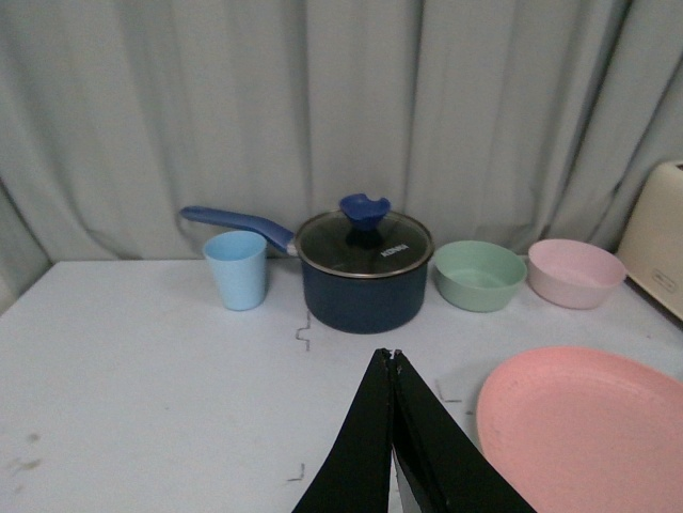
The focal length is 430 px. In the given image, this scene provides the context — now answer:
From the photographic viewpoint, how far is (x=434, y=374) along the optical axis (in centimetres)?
46.1

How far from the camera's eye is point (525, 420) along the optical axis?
0.40 metres

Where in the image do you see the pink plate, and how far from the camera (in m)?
(583,432), 0.386 m

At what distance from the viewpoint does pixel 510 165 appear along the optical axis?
1.862 feet

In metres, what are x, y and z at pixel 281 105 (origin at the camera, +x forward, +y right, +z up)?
(0.518, -0.073, 0.192)

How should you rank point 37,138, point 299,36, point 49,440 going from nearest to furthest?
point 49,440 < point 299,36 < point 37,138

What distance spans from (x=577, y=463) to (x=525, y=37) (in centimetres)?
43.8

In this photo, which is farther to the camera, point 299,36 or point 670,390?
point 299,36

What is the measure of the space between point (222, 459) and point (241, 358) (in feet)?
0.42

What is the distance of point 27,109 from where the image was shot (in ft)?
1.64

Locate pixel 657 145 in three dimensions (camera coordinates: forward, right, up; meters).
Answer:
(0.541, 0.406, 0.150)

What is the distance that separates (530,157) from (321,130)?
27.8 centimetres

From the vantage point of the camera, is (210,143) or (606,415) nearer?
(606,415)

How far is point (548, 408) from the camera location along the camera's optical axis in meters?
0.41

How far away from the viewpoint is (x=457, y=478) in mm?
63

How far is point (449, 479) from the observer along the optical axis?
6.3 centimetres

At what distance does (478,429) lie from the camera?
36.5 centimetres

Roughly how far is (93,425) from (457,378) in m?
0.37
